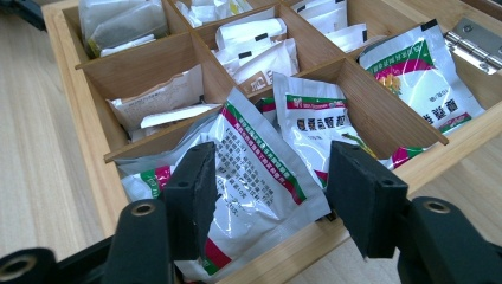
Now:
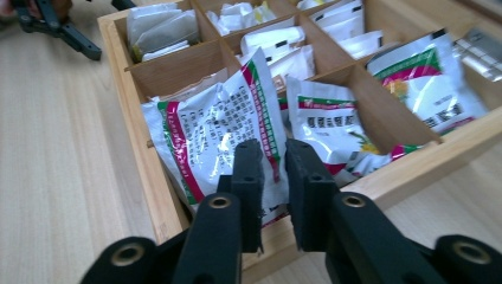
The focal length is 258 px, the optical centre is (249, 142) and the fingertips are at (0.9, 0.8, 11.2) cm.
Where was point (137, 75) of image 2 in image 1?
[93, 73]
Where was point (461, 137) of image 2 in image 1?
[466, 137]
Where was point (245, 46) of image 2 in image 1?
[221, 39]
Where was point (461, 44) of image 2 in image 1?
[451, 36]
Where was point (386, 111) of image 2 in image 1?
[381, 109]
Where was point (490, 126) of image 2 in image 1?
[494, 123]
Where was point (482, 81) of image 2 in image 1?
[475, 74]
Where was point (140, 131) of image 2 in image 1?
[95, 143]
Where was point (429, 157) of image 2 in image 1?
[436, 161]
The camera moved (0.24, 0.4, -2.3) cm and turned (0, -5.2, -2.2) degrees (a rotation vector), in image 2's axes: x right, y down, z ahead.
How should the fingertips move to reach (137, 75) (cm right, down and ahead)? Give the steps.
In image 1: (93, 73)
Lens distortion: small, but the parallax is too slight for a reliable depth
Depth by eye ≈ 18.2 cm
Right of the camera = (x - centre x) · depth / focal length = (137 - 249) · 18.2 / 258 = -7.9 cm
Down from the camera = (y - centre y) · depth / focal length = (75 - 142) · 18.2 / 258 = -4.7 cm
From the fingertips = (right, down, depth) - fingertips = (-7.9, -4.7, 18.2) - (0.9, 0.8, 11.2) = (-8.8, -5.5, 7.0) cm
If I closed now, would that point be between the fingertips? no
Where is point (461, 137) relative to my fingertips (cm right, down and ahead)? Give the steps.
In image 1: (466, 137)
Lens distortion: small
Corrected for the turn = (466, 137) rotated by (0, 5.2, 2.2) degrees = (509, 146)
Disparity in x = 509 - 461 = 48 px
Pixels from centre = 509 - 249 = 260 px
Depth = (focal length · move right - pixels from centre · move ahead) / disparity = (258 · 0.24 - 260 · (-2.3)) / 48 = (61.92 - (-598)) / 48 = 659.92 / 48 = 13.7 cm
Right of the camera = (x - centre x) · depth / focal length = (461 - 249) · 13.7 / 258 = 11.3 cm
Down from the camera = (y - centre y) · depth / focal length = (137 - 142) · 13.7 / 258 = -0.3 cm
From the fingertips = (right, down, depth) - fingertips = (11.3, -0.3, 13.7) - (0.9, 0.8, 11.2) = (10.4, -1.1, 2.5) cm
If I closed now, would that point be between the fingertips? no
